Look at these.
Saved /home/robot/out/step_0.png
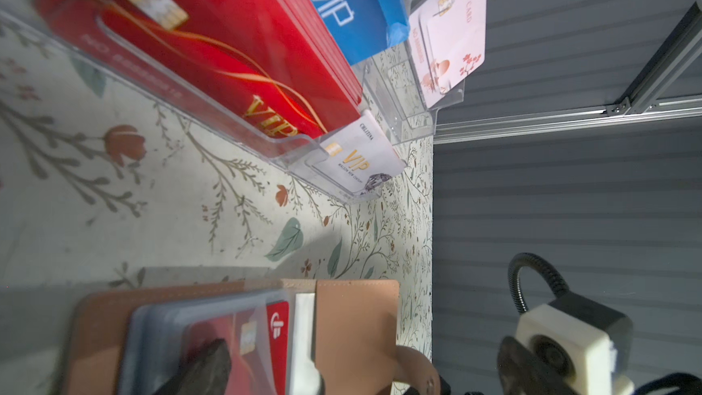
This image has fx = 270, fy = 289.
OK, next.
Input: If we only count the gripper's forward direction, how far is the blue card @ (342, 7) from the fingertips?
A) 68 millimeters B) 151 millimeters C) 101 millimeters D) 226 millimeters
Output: A
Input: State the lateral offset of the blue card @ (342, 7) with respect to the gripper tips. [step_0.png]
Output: left: 6 millimeters
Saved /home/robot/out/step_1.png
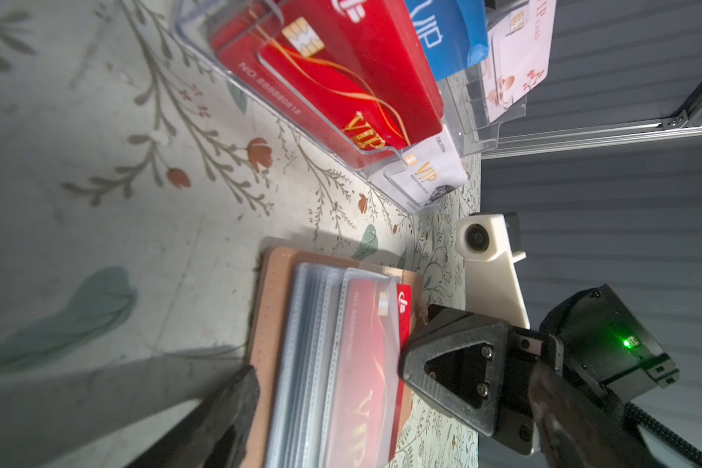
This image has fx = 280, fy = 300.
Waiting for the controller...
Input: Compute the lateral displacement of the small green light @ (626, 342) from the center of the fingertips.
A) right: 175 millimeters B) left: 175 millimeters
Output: A
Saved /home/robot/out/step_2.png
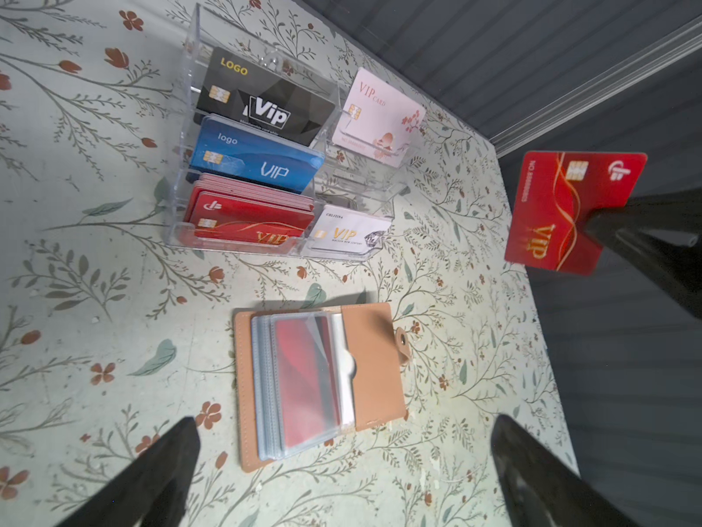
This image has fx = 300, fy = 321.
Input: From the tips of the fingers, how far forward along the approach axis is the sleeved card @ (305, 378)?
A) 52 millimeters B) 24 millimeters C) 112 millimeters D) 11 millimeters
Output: C
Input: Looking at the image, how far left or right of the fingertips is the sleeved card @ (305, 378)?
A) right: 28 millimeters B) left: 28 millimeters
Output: B
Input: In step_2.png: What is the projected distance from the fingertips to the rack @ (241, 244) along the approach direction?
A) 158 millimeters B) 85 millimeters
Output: A
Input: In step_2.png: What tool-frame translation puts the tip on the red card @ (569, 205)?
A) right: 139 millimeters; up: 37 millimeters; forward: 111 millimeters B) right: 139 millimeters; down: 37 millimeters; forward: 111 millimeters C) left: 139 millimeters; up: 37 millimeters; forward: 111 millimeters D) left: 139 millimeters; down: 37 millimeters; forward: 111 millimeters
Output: A
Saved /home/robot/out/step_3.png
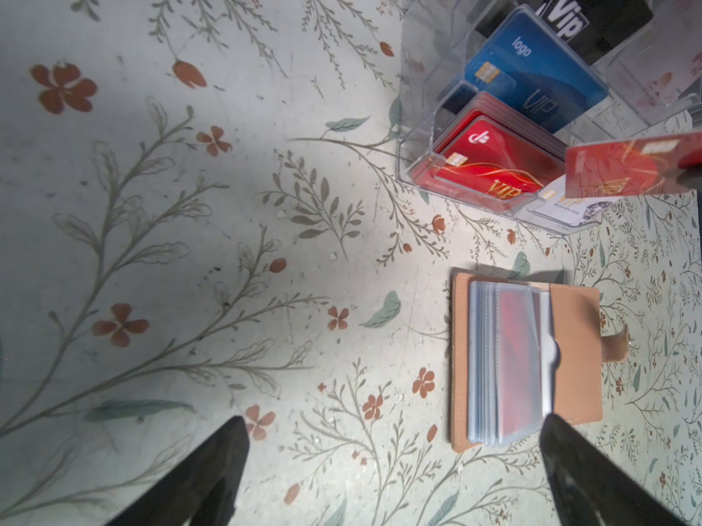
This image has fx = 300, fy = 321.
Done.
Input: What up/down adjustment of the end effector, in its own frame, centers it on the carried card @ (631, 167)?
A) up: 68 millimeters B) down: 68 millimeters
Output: A
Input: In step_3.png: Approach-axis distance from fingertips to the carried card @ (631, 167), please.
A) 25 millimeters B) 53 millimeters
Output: B
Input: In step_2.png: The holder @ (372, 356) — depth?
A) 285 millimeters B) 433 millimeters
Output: A
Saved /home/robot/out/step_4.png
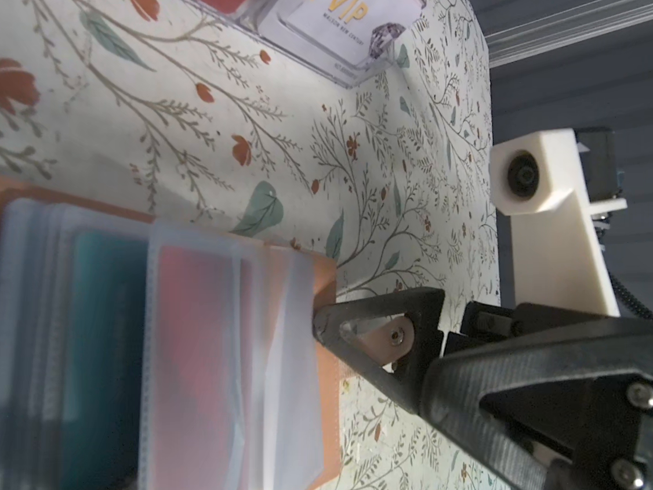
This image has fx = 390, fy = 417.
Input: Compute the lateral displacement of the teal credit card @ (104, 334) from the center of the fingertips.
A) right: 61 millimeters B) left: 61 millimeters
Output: B
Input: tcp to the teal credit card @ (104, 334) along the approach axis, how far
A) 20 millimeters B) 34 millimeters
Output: A
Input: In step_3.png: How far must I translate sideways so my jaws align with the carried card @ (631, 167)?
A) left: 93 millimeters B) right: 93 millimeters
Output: B
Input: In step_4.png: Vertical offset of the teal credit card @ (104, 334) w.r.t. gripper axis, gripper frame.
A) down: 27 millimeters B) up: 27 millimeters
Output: B
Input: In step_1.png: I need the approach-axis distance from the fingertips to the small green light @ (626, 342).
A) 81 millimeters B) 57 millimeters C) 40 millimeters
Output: A
